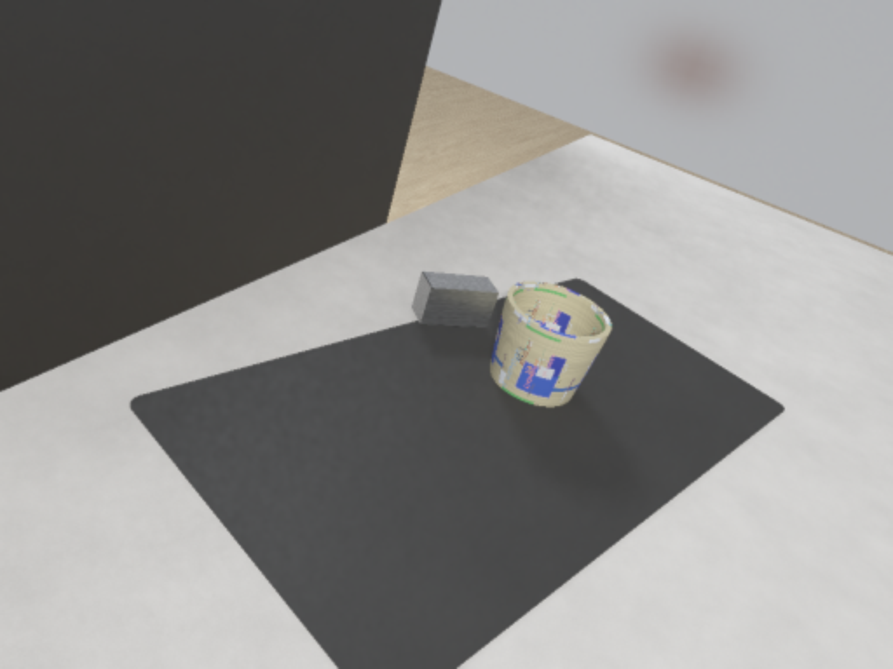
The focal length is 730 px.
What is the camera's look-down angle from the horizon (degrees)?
30 deg.

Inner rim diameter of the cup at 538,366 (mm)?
62 millimetres.

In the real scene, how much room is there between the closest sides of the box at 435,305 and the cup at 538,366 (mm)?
28 millimetres.

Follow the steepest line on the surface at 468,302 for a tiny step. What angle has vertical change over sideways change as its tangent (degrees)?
90 deg.

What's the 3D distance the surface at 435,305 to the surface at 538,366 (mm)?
94 millimetres.

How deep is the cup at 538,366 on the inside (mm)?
51 millimetres.

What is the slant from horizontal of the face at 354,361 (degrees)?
0 deg.

